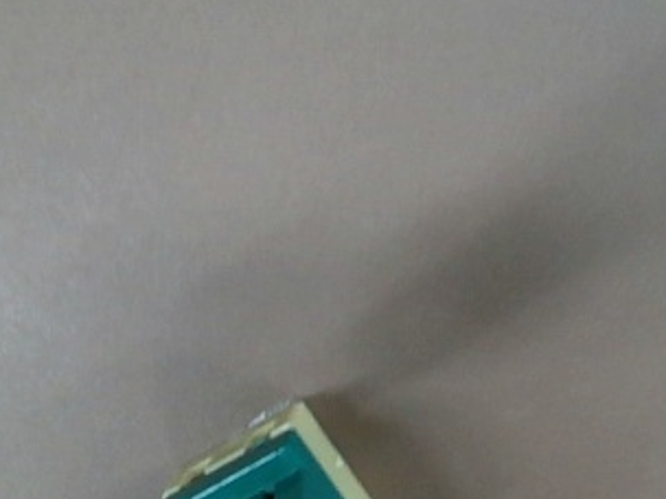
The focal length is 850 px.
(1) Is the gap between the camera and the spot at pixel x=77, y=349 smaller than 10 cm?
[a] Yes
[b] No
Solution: b
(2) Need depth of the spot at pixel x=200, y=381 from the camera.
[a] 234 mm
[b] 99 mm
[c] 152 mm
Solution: a
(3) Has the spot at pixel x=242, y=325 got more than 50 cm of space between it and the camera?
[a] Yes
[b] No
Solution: b
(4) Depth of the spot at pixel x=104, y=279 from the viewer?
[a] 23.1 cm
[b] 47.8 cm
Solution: a
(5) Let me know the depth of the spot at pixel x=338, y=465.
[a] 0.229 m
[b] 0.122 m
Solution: a
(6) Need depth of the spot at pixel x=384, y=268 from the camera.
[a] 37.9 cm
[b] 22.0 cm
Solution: b
